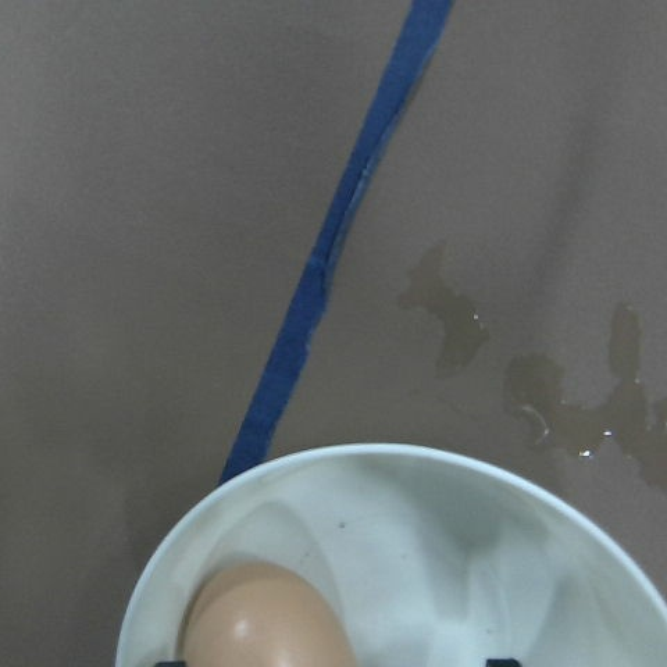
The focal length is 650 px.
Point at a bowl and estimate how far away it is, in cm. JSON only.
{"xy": [468, 556], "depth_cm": 17.2}
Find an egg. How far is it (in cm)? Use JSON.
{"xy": [264, 624], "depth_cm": 15.8}
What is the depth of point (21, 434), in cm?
19.9
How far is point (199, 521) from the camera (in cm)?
16.7
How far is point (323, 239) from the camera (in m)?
0.174
